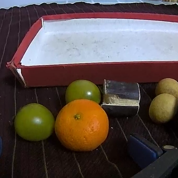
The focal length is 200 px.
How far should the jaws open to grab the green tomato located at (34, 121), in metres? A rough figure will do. I'd estimate 0.03 metres.
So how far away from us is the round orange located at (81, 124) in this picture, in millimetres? The round orange located at (81, 124) sits about 140 millimetres away.
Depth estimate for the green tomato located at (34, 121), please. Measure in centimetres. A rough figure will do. Depth: 15 centimetres.
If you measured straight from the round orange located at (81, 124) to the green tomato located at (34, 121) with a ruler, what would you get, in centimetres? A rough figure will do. Roughly 4 centimetres.
